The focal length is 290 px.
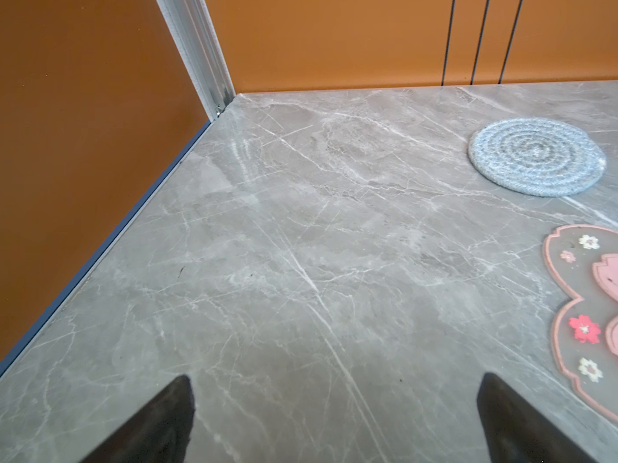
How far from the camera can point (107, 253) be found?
267mm

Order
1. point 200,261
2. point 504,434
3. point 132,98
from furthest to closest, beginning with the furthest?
point 132,98, point 200,261, point 504,434

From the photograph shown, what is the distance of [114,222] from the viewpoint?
1.153ft

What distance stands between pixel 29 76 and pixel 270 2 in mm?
268

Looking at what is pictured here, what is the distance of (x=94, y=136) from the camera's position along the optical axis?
12.73 inches

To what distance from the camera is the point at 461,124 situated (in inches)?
11.53

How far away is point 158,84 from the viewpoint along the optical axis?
1.272 ft

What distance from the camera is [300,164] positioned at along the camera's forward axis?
29.8 cm

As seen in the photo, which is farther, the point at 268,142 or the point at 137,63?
the point at 137,63

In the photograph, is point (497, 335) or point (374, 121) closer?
point (497, 335)

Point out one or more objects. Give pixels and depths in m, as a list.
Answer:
- spiral coaster [534, 155]: 0.235 m

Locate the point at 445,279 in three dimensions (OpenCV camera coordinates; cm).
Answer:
(9.0, 2.9, 18.6)

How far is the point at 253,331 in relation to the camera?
0.192 meters

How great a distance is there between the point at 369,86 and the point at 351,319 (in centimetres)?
35.2

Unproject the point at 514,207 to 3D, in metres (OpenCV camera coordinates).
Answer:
(0.160, -0.018, 0.213)

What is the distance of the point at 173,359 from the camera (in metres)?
0.193

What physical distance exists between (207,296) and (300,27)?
0.353 m

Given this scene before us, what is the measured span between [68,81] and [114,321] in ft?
0.740
